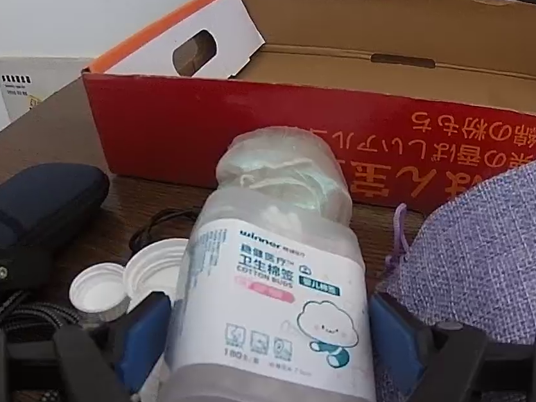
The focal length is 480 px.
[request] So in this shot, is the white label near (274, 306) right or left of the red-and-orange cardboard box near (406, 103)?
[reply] left
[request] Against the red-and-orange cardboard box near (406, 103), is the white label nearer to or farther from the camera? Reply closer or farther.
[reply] closer
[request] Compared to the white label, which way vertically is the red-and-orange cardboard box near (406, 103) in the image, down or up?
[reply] up
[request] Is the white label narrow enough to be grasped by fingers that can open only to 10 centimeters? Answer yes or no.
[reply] yes
